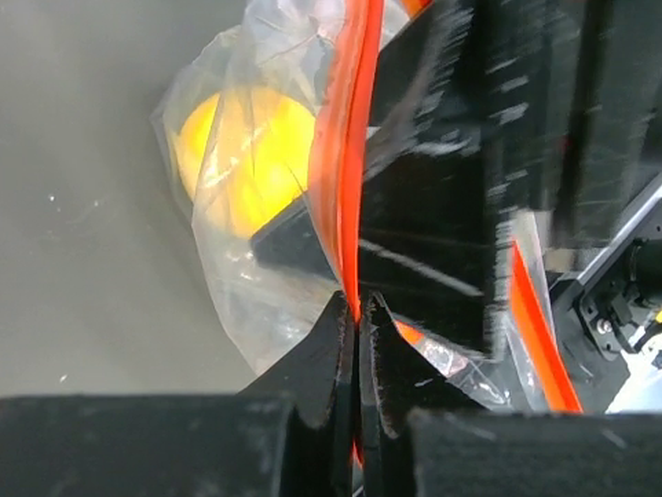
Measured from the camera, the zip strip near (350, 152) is 12 cm away.
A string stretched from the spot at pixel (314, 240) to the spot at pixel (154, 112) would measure 20 cm.
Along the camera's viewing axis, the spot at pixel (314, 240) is 15 cm out.
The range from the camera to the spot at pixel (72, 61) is 29 cm.
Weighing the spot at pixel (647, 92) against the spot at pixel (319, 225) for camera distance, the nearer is the spot at pixel (647, 92).
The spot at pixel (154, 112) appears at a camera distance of 31 cm.
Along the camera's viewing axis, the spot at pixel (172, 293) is 31 cm out.
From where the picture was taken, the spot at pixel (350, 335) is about 11 cm away.
